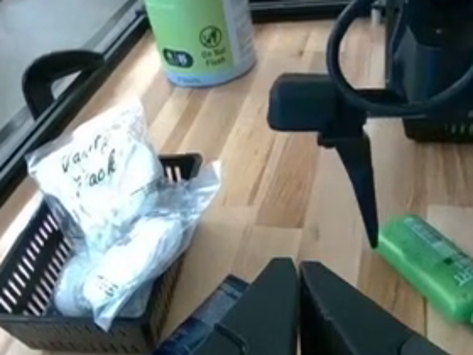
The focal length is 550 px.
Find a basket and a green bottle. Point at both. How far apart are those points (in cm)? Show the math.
Basket: at (16, 301), depth: about 35.8 cm
Green bottle: at (436, 267), depth: about 33.3 cm
Gap across the image: about 26.8 cm
Depth gap = 35.8 - 33.3 = 2.5 cm
Distance = sqrt(gap across the image^2 + depth gap^2) = sqrt(26.8^2 + 2.5^2) = 26.9 cm
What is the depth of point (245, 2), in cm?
59.5
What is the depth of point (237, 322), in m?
0.076
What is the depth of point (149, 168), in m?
0.378
